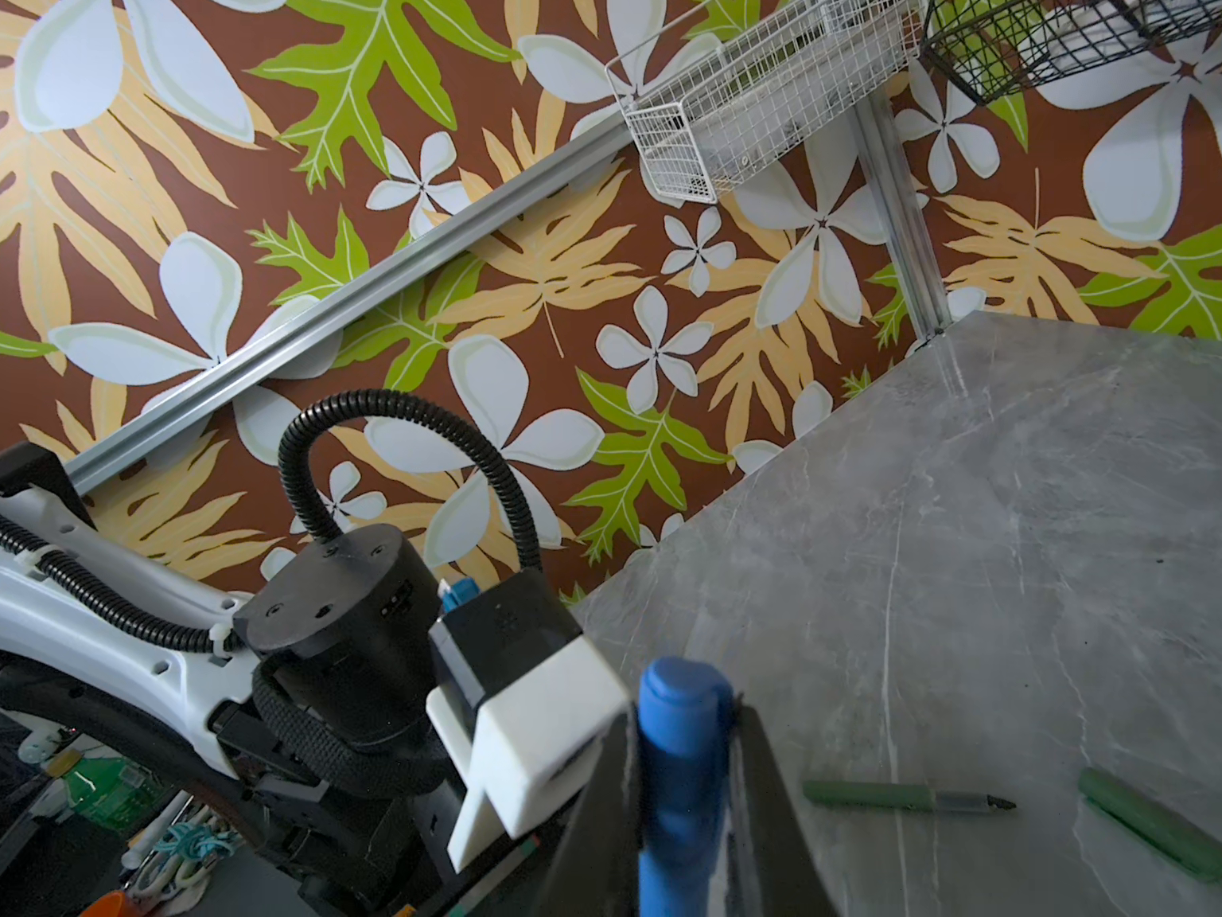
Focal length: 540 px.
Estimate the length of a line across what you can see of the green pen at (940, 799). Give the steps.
Real size ≈ 12.2 cm
Endpoints: (801, 790), (1015, 805)
Apparent size = sqrt((1015 - 801)^2 + (805 - 790)^2) = 215 px
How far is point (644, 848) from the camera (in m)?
0.09
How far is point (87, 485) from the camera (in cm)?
50.3
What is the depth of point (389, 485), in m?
0.62
